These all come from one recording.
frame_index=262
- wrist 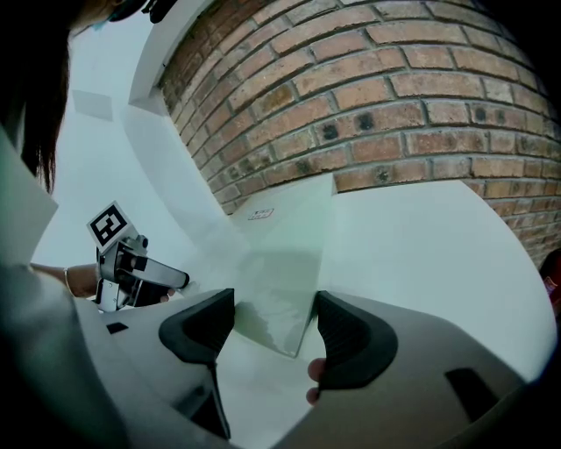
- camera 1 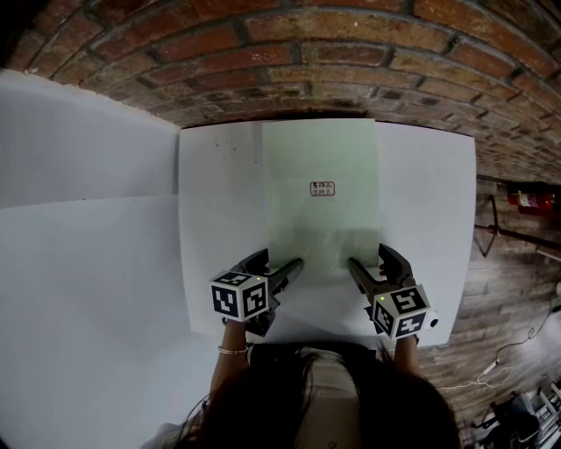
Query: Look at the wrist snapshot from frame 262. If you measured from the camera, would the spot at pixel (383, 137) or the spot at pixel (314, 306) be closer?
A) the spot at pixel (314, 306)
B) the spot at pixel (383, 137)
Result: A) the spot at pixel (314, 306)
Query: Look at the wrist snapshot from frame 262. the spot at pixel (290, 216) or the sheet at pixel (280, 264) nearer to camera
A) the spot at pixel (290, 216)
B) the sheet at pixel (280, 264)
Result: B) the sheet at pixel (280, 264)
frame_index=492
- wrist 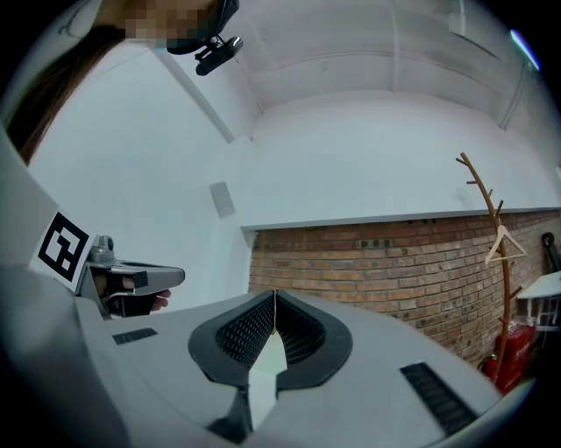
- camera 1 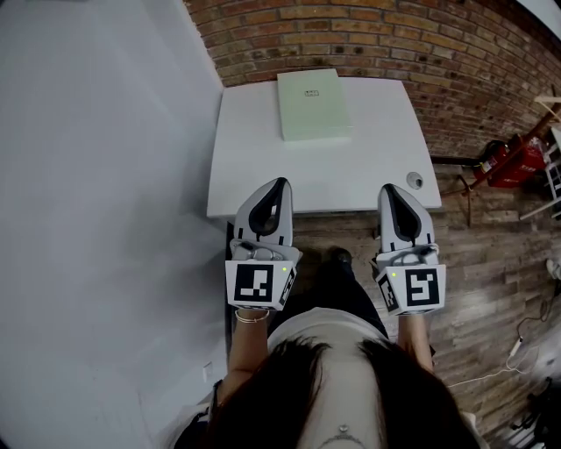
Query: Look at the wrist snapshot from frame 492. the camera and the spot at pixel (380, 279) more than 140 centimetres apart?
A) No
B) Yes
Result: A) No
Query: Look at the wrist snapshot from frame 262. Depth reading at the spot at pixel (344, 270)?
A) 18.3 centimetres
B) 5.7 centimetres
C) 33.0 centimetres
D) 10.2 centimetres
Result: A) 18.3 centimetres
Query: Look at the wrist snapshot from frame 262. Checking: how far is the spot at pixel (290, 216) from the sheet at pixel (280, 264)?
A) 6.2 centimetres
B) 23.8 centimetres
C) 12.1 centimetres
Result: A) 6.2 centimetres
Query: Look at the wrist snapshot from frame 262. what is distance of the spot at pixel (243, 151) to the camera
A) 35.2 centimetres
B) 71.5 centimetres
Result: A) 35.2 centimetres
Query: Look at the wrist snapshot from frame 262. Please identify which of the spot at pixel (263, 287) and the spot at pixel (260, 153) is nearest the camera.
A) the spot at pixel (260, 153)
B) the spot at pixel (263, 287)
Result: B) the spot at pixel (263, 287)
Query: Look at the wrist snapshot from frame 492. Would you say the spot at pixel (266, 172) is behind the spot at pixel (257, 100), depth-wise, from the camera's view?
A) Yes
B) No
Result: B) No
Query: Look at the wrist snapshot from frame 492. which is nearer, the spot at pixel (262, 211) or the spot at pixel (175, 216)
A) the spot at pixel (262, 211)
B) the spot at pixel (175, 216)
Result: B) the spot at pixel (175, 216)
